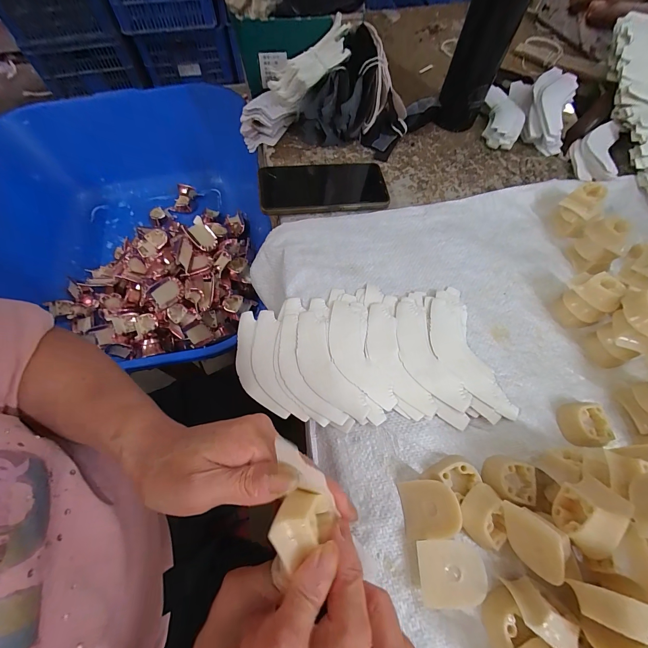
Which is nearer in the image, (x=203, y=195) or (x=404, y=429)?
(x=404, y=429)

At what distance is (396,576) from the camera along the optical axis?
23.3cm

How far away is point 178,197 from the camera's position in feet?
2.315

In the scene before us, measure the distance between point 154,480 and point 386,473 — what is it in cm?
17.9

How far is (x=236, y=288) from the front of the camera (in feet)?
1.701

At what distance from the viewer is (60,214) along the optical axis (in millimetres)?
673

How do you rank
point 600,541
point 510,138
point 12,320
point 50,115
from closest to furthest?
point 600,541
point 12,320
point 510,138
point 50,115

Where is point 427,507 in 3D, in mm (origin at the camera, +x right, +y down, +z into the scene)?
(80, 143, 239)

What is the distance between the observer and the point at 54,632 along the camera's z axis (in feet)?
0.605

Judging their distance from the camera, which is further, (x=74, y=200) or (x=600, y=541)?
(x=74, y=200)

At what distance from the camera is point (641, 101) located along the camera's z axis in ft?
1.448

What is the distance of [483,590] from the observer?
21.5 centimetres

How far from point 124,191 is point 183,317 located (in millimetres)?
441

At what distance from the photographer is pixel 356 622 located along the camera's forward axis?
131mm

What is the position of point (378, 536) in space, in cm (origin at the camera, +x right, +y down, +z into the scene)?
(4.3, 16.8, 24.3)

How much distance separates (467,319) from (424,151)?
11.09 inches

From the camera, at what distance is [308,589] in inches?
5.36

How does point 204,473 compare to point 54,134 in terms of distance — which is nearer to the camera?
point 204,473

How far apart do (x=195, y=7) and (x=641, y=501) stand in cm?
182.5

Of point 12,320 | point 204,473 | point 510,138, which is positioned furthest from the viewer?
point 510,138

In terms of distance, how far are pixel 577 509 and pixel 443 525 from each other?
0.092m

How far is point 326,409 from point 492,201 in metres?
0.344

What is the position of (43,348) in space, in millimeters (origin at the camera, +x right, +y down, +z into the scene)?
(-217, 19, 238)
